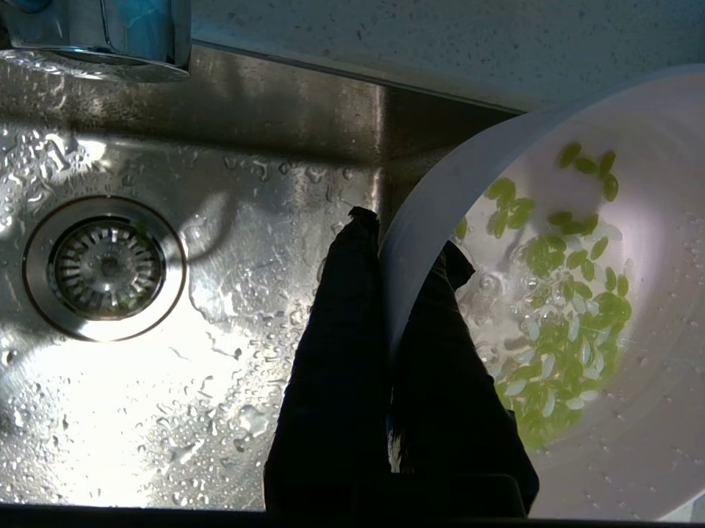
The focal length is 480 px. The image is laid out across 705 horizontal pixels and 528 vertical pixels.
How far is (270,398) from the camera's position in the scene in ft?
1.42

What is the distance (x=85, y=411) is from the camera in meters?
0.37

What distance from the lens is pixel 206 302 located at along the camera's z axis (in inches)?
15.86

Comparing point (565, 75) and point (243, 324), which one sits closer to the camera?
point (565, 75)

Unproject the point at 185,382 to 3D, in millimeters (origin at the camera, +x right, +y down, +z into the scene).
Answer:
(-144, 102, 403)

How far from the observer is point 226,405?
41.8 cm

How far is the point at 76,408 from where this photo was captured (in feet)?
1.22

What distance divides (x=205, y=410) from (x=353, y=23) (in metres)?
0.34

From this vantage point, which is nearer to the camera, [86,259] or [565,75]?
[565,75]

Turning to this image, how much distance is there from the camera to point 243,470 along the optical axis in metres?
0.43

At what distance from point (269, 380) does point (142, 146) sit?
8.91 inches

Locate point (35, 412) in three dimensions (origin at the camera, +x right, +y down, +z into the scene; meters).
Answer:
(-0.249, 0.117, 0.359)

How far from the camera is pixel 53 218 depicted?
1.150 ft

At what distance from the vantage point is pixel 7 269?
0.34 meters

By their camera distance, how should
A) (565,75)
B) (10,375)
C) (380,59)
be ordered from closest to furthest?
(380,59), (565,75), (10,375)

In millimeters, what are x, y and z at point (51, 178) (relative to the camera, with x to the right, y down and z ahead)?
(-225, -64, 346)

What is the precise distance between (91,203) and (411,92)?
0.873 feet

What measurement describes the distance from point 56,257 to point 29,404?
0.12 m

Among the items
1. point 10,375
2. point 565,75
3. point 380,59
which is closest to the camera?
point 380,59

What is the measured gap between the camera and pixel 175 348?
397 mm

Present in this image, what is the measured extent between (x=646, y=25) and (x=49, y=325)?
451 millimetres

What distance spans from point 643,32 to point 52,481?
0.52 meters

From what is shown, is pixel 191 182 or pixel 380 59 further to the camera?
pixel 191 182
